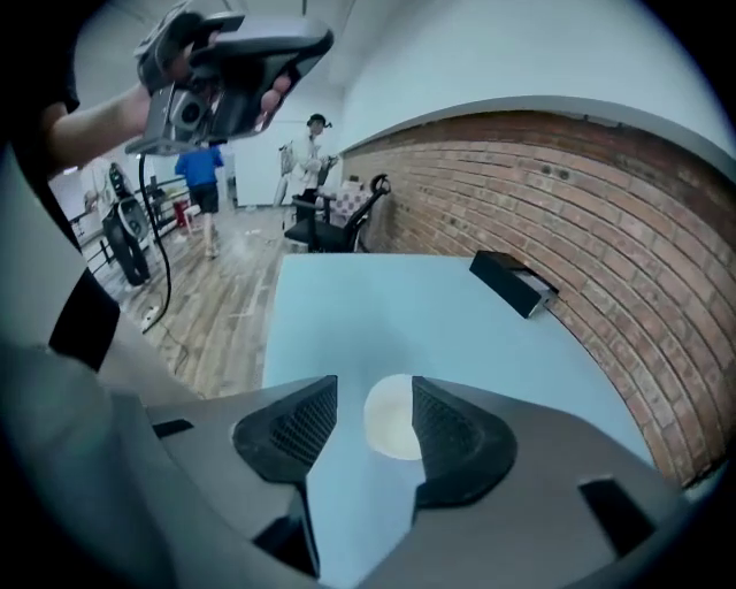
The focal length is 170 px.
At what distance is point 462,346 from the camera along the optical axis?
0.971ft

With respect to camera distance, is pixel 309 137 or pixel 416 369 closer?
pixel 416 369

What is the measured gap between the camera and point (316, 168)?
176.3 cm

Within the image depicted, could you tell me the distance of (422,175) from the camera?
1.046 meters

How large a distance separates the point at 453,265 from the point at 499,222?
321mm

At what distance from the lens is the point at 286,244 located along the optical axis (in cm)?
220.6

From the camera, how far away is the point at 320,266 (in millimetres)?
447

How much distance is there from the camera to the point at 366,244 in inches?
88.89

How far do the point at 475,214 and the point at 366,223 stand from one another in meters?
1.679

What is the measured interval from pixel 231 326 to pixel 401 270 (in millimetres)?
1275

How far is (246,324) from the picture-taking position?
1097 millimetres

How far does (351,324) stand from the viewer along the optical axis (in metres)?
0.305

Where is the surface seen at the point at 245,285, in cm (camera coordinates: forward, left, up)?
(142.0, 116.9, 6.6)

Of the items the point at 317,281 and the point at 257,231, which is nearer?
the point at 317,281

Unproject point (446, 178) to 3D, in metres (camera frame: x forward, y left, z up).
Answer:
(0.848, -0.441, 0.658)

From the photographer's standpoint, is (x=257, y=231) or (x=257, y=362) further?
(x=257, y=231)

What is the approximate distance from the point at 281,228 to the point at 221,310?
6.453ft
